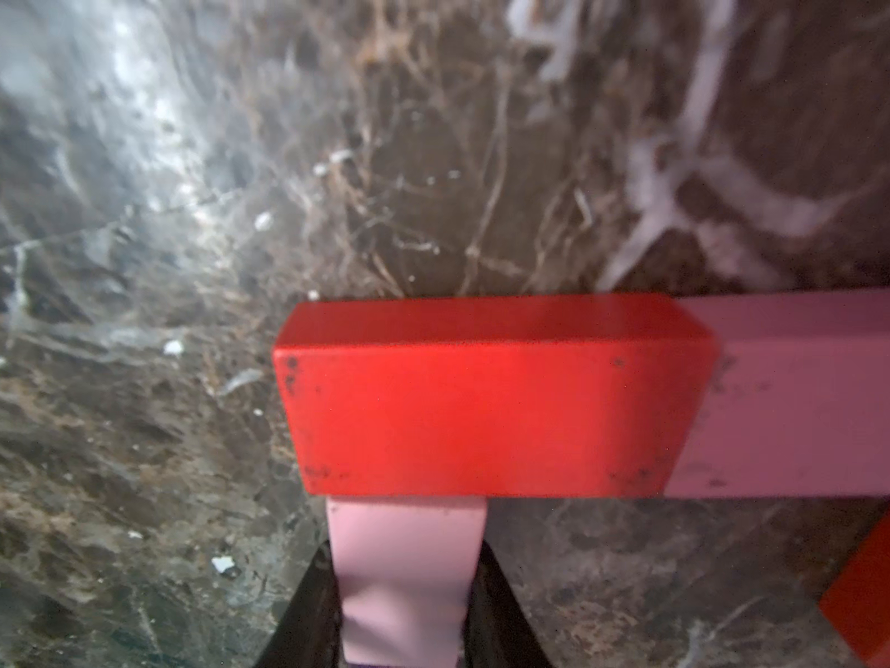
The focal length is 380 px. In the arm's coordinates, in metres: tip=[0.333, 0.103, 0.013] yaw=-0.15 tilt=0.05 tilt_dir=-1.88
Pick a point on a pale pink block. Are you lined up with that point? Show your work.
Pale pink block: at (407, 608)
Where the gripper would land: (400, 557)
Offset right in the image ≈ 0.001 m
Offset up in the image ≈ 0.005 m (measured parallel to the ground, though from here the point appears below the landing spot)
Image right, in the arm's axes = (cos(yaw), sin(yaw)) = (cos(-0.15), sin(-0.15)) = (0.989, -0.149)
Image up, in the arm's axes = (-sin(yaw), cos(yaw)) = (0.149, 0.989)
Move = offset right × image right + offset up × image up = 0.001 × (0.989, -0.149) + 0.005 × (0.149, 0.989) = (0.002, 0.005) m
Target = tip + move = (0.333, 0.103) + (0.002, 0.005) = (0.335, 0.108) m
Length of the move = √(0.002² + 0.005²) = 0.005 m
Lined up (within 0.02 m)? 0.005 < 0.02, so yes
